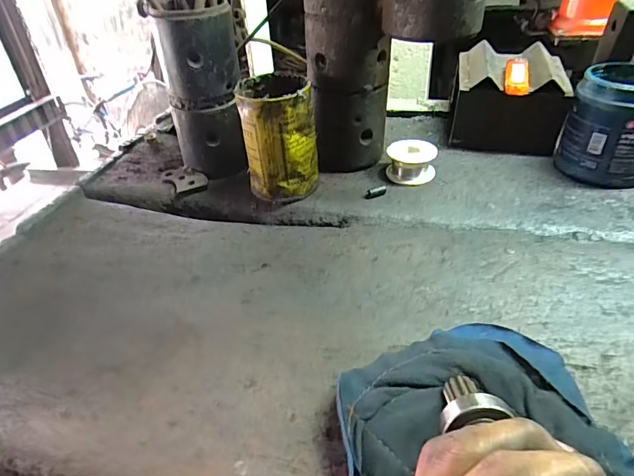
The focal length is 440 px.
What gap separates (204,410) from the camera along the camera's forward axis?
289mm

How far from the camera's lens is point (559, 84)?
0.467 m

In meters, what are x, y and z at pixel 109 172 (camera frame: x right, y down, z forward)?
(-0.250, -0.079, 0.526)

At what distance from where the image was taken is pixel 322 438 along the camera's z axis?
0.875 ft

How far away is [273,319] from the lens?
351 millimetres

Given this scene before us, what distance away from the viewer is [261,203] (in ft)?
1.544

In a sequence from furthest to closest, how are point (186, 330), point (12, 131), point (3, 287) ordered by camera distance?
point (12, 131) → point (3, 287) → point (186, 330)

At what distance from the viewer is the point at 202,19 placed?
1.326 feet

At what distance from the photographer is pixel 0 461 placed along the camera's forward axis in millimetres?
268

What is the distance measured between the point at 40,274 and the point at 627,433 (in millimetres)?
468

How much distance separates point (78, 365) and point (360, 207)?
0.934ft

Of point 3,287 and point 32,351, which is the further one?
point 3,287

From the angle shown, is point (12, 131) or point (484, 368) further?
point (12, 131)

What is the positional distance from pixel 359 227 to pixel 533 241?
0.517 ft

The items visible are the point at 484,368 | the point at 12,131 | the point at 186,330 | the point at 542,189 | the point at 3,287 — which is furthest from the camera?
the point at 12,131

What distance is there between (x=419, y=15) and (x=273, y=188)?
0.207 m

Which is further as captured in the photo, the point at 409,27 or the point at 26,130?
the point at 26,130

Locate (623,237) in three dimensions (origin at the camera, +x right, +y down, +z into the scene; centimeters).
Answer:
(27.5, -0.1, 39.1)

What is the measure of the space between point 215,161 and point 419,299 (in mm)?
273

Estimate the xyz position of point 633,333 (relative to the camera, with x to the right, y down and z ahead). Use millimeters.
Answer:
(225, 68, 310)

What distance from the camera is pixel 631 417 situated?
265 millimetres

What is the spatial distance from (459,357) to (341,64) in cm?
29.9

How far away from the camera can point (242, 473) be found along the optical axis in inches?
9.82
